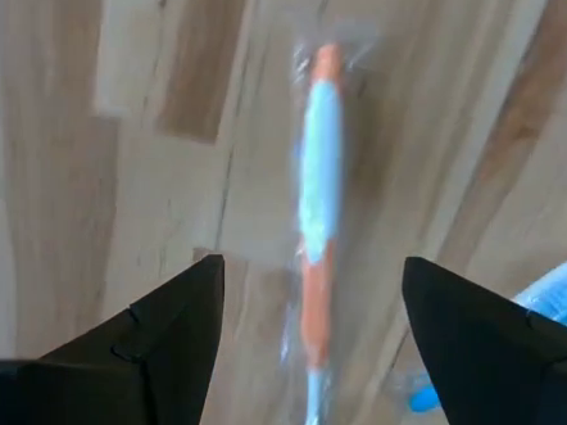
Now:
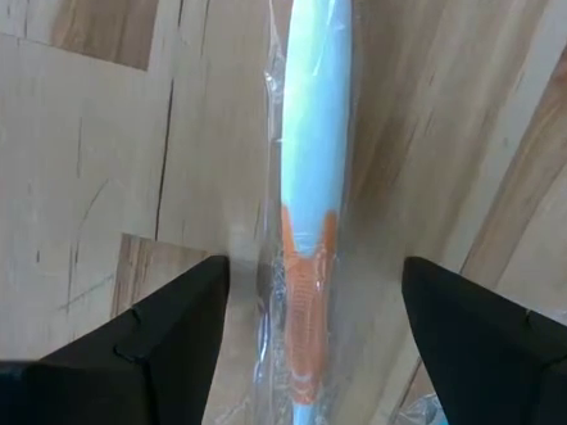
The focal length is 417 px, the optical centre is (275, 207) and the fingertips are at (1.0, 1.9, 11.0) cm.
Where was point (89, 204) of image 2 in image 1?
[172, 229]
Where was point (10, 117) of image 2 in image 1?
[129, 175]
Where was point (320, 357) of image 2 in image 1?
[325, 337]
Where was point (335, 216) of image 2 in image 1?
[333, 238]
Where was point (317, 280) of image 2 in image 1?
[322, 282]
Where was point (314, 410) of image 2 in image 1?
[323, 375]
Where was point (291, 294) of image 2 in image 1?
[305, 291]
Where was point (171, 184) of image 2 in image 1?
[227, 216]
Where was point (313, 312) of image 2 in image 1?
[320, 305]
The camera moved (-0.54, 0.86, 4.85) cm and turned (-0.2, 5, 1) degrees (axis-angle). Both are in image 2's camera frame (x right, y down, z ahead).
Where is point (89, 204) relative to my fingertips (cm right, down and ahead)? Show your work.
Same point in image 1: (172, 229)
Lens distortion: small
With the camera's turn undone = (172, 229) rotated by (0.2, -5, -1) degrees = (133, 230)
Disparity in x = 133 - 89 = 44 px
Pixels from centre = 133 - 275 = -142 px
Depth = (focal length · move right - pixels from centre · move ahead) / disparity = (417 · (-0.54) - (-142) · 4.85) / 44 = (-225.18 - (-688.7)) / 44 = 463.52 / 44 = 10.5 cm
Right of the camera = (x - centre x) · depth / focal length = (89 - 275) · 10.5 / 417 = -4.7 cm
Down from the camera = (y - centre y) · depth / focal length = (204 - 207) · 10.5 / 417 = -0.1 cm
From the fingertips = (right, down, depth) - fingertips = (-4.7, -0.1, 10.5) - (1.0, 1.9, 11.0) = (-5.7, -2.0, -0.5) cm
Would closing now pinch that exact spot? no
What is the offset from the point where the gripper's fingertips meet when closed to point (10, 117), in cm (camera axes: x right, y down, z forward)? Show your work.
Same point in image 1: (129, 175)
Lens distortion: small
With the camera's turn undone = (129, 175) rotated by (0.2, -5, -1) degrees = (86, 175)
Disparity in x = 86 - 10 = 76 px
Pixels from centre = 86 - 275 = -189 px
Depth = (focal length · move right - pixels from centre · move ahead) / disparity = (417 · (-0.54) - (-189) · 4.85) / 76 = (-225.18 - (-916.65)) / 76 = 691.47 / 76 = 9.1 cm
Right of the camera = (x - centre x) · depth / focal length = (10 - 275) · 9.1 / 417 = -5.8 cm
Down from the camera = (y - centre y) · depth / focal length = (117 - 207) · 9.1 / 417 = -2.0 cm
From the fingertips = (right, down, depth) - fingertips = (-5.8, -2.0, 9.1) - (1.0, 1.9, 11.0) = (-6.8, -3.9, -1.9) cm
Would closing now pinch that exact spot? no
